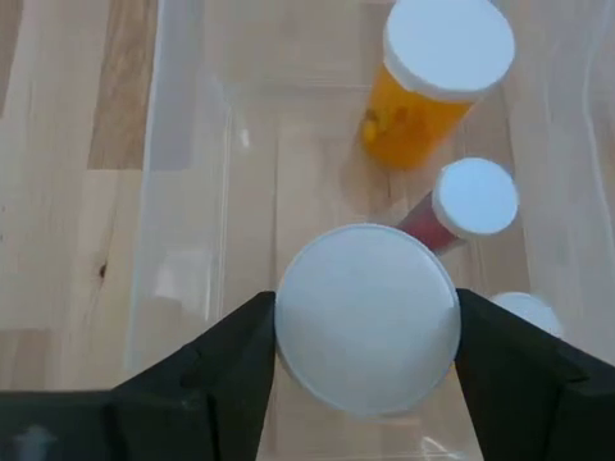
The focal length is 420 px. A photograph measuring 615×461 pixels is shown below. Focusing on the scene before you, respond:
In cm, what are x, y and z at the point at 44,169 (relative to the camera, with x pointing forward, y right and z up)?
(19.3, -12.3, 2.8)

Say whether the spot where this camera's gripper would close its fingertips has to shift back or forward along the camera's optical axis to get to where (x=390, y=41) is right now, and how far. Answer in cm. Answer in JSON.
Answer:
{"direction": "forward", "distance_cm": 2.9}

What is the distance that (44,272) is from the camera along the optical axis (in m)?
0.18

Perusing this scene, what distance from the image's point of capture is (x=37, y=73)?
0.673 ft

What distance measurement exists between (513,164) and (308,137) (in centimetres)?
10.4

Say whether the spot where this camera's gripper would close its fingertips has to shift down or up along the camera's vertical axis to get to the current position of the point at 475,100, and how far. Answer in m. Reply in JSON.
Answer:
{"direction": "up", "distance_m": 0.063}

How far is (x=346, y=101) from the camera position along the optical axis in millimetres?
212

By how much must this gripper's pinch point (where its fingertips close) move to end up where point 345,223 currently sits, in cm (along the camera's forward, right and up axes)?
(8.6, 0.7, 2.2)

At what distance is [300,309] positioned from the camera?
0.10 meters

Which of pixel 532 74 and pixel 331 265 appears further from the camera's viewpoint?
pixel 532 74

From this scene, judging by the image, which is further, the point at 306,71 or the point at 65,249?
the point at 306,71

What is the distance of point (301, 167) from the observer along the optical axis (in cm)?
20.1

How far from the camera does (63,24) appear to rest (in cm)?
21.3

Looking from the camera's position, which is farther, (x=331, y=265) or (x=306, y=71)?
(x=306, y=71)

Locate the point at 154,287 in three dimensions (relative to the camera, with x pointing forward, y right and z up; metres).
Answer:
(0.182, -0.067, -0.025)

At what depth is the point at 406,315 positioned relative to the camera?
3.80 inches

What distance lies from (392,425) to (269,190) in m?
0.12

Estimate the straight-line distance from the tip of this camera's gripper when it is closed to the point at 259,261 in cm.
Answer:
8.5

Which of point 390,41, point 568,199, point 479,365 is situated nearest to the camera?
point 479,365

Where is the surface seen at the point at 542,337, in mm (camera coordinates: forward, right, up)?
(74, 42, -19)

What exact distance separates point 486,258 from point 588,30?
15.4 centimetres

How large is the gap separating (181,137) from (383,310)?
5.73 inches

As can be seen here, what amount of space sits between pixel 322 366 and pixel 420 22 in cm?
11.8

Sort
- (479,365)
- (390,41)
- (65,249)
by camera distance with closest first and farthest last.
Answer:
(479,365) < (390,41) < (65,249)

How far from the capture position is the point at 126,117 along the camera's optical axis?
0.20m

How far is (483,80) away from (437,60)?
16 mm

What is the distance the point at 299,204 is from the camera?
0.20 metres
